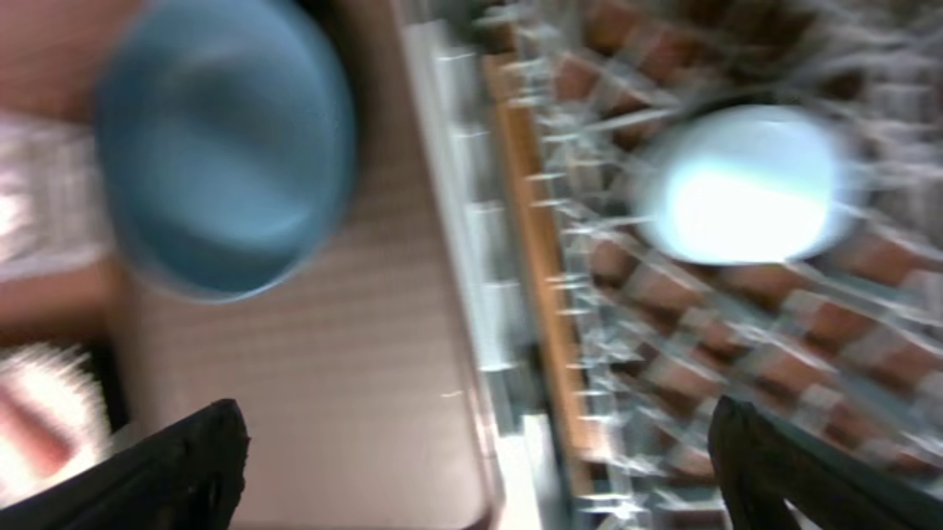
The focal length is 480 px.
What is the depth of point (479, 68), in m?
0.277
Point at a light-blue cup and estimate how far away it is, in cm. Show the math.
Position in the image: (227, 127)
Edges: (97, 150), (355, 150)
Apparent size = 355 - 97 = 258 px
True size ≈ 19.0 cm
Distance = focal length · true size / apparent size = 480 · 19.0 / 258 = 35.3 cm
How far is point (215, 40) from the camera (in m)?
0.339
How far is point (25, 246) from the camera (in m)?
0.380
